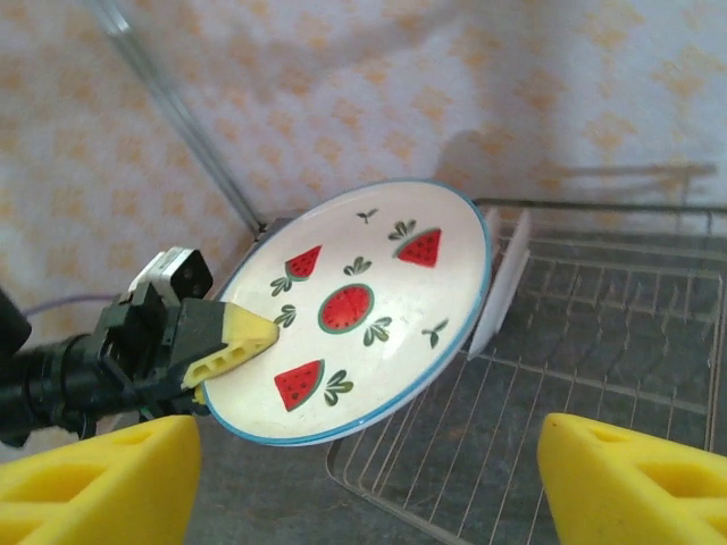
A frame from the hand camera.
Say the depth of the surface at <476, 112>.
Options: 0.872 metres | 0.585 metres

0.585 metres

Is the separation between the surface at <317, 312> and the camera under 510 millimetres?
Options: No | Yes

Yes

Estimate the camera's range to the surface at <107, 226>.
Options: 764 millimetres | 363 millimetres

764 millimetres

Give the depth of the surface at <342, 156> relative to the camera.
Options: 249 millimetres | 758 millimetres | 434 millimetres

758 millimetres

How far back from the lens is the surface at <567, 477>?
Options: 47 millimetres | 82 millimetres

82 millimetres

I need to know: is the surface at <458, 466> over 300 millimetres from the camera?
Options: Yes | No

Yes

